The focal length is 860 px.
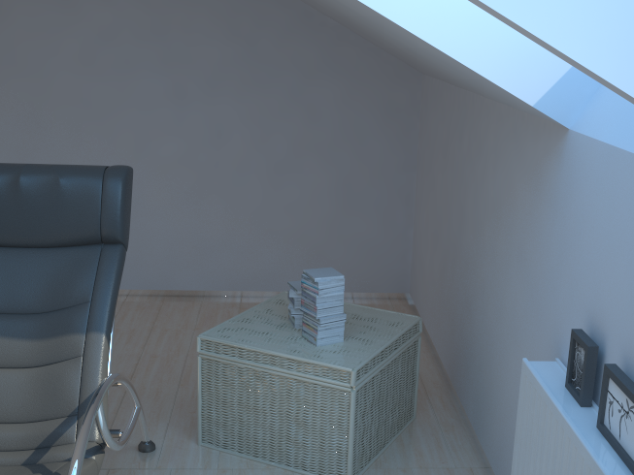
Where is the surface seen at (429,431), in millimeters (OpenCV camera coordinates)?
(517, 894, 3913)

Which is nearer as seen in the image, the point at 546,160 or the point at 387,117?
the point at 546,160

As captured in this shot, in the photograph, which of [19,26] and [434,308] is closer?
[434,308]

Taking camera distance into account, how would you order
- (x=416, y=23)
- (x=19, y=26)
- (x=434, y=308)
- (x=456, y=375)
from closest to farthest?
(x=416, y=23) → (x=456, y=375) → (x=434, y=308) → (x=19, y=26)

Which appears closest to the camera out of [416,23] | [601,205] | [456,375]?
[601,205]

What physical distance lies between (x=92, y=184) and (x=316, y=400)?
3.92 ft

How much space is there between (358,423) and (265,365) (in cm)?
44

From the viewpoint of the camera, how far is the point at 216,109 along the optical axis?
547 centimetres

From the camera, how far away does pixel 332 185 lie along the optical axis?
18.5ft

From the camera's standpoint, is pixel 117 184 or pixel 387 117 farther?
pixel 387 117

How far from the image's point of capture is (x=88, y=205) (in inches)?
124

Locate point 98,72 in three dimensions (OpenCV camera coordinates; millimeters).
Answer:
(-1344, -1018, 5395)

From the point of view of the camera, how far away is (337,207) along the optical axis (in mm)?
5663

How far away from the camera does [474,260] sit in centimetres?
392

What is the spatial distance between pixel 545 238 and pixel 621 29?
1710 mm

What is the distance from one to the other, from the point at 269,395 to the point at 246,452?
1.01 ft

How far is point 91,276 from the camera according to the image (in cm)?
313

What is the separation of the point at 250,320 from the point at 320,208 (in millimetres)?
1943

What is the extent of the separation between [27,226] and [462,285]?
2.03m

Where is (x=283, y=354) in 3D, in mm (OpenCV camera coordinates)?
(-135, 468, 3437)

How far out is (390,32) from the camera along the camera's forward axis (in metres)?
3.16

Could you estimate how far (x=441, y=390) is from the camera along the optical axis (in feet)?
14.3

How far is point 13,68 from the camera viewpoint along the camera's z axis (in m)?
5.37
